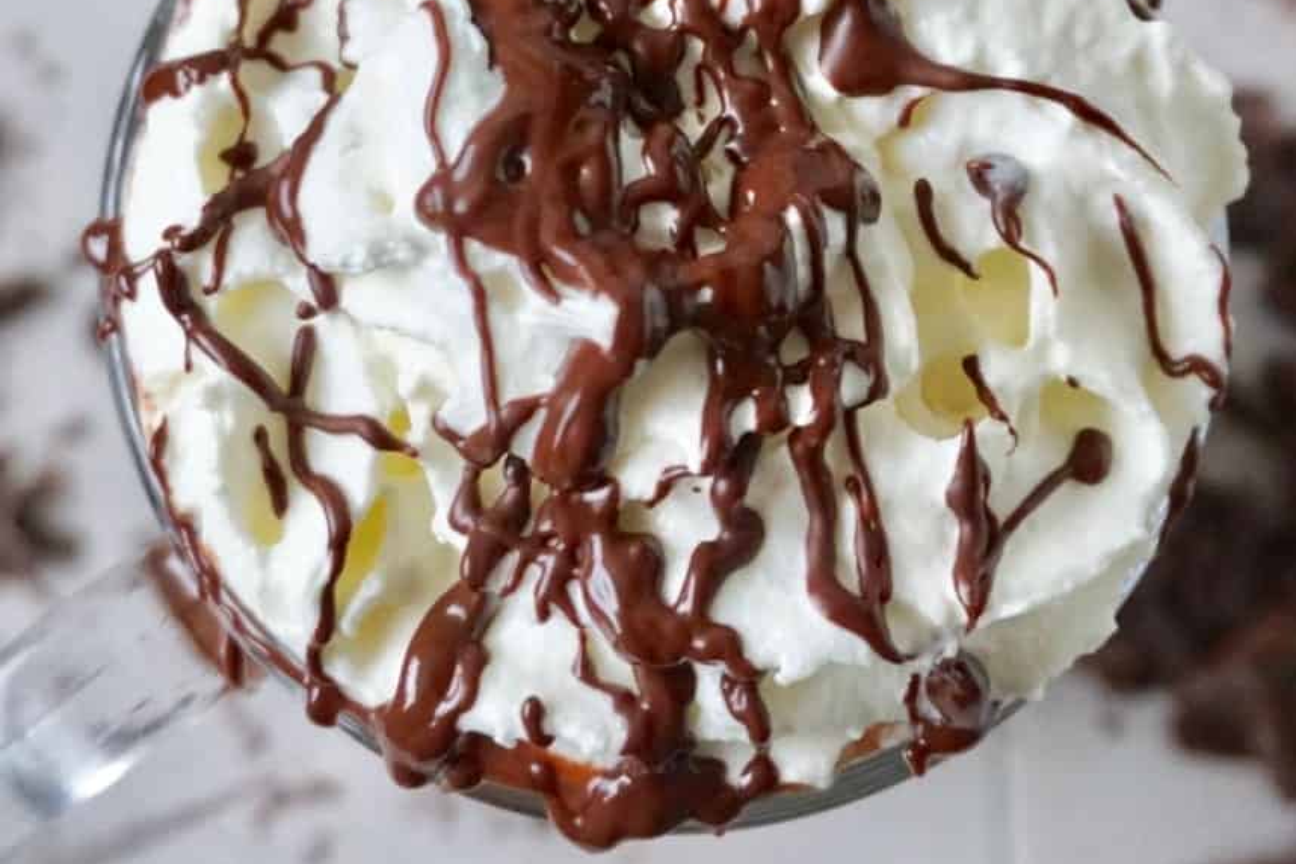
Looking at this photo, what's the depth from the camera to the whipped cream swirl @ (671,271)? 24.7 centimeters.
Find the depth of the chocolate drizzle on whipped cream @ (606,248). 24.7 centimeters.
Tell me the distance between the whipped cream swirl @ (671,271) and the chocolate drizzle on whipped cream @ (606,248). 0.5 centimeters.
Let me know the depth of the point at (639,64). 25.6 centimeters.
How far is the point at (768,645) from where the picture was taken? 25.0 centimeters.
